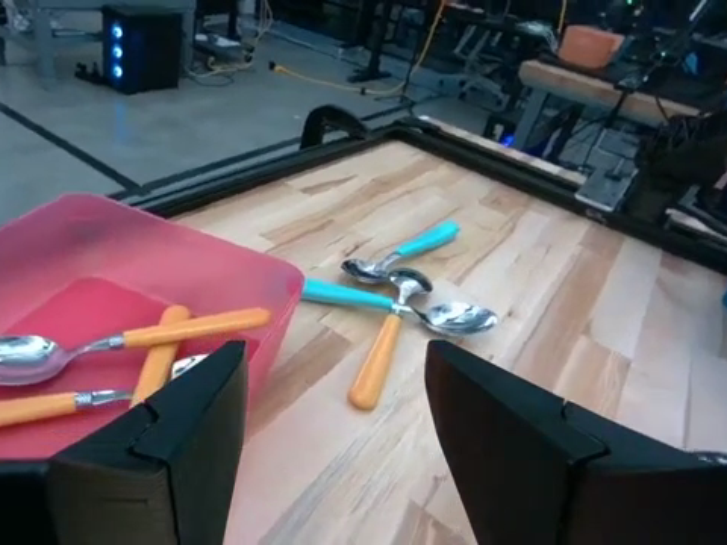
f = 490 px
Relative to my fingers, the red tray located at column 43, row 249 is on my left.
The red tray located at column 43, row 249 lies at roughly 13.6 in from the camera.
